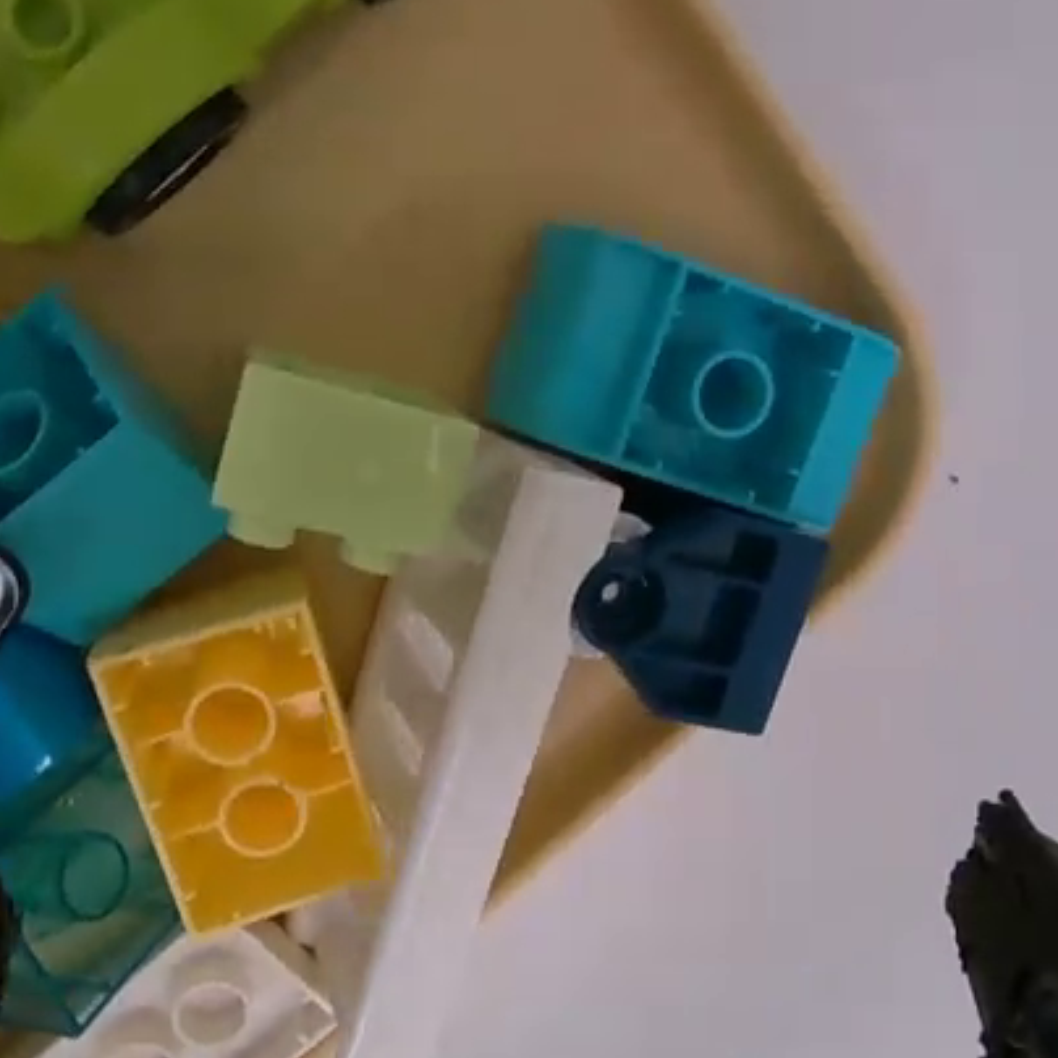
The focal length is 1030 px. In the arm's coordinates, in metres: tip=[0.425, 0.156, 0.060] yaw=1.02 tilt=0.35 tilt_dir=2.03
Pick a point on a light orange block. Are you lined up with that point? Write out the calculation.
Light orange block: at (213, 684)
Going straight down, the gripper lands at: (373, 655)
Error right in the picture ≈ -0.025 m
Error up in the picture ≈ 0.001 m
Picture right, in the arm's axes = (cos(yaw), sin(yaw)) = (cos(1.02), sin(1.02)) = (0.523, 0.852)
Picture up, in the arm's axes = (-sin(yaw), cos(yaw)) = (-0.852, 0.523)
Move = error right × picture right + error up × picture up = -0.025 × (0.523, 0.852) + 0.001 × (-0.852, 0.523) = (-0.014, -0.021) m
Target = tip + move = (0.425, 0.156) + (-0.014, -0.021) = (0.411, 0.135) m
Distance to move = √((-0.014)² + (-0.021)²) = 0.025 m
Lined up (within 0.02 m)? 0.025 ≥ 0.02, so no
